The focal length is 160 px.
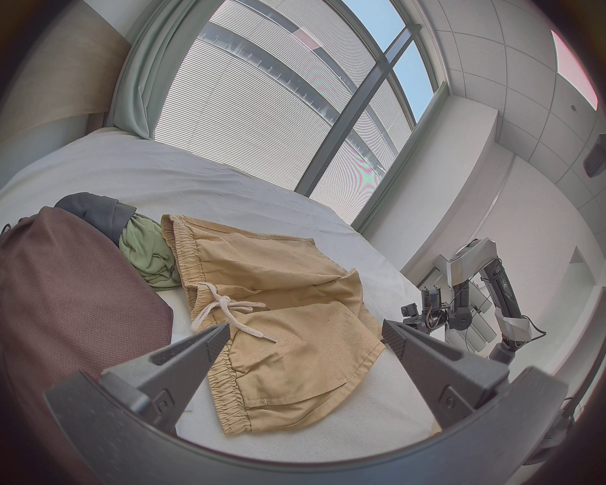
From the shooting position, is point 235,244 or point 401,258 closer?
point 235,244

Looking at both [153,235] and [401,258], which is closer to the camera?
[153,235]

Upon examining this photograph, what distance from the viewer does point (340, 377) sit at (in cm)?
20.2

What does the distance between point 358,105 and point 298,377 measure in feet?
5.845

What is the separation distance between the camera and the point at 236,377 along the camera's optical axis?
5.43 inches

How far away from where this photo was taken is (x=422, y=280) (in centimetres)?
205.1

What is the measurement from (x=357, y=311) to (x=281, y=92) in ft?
4.589

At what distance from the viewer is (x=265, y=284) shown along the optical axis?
24.4 cm

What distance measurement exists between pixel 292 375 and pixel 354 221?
7.102ft

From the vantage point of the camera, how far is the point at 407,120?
1.608m

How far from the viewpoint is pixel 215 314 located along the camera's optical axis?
174 millimetres

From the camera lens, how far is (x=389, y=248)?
76.41 inches

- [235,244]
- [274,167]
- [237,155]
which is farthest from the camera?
[274,167]

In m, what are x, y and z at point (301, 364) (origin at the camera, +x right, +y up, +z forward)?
(-0.001, -0.162, 0.185)

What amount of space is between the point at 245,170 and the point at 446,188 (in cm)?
217.3

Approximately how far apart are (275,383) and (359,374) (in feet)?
0.474

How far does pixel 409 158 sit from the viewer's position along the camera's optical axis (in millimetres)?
1734

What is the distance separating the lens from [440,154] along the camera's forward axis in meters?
1.498

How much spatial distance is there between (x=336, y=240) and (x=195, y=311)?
745 mm

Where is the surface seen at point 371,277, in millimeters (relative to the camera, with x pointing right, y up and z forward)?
(286, -146, 645)

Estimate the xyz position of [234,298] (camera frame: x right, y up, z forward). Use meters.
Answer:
(-0.097, -0.079, 0.213)

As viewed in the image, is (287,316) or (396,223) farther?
(396,223)

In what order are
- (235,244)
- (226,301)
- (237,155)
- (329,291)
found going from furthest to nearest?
(237,155)
(329,291)
(235,244)
(226,301)
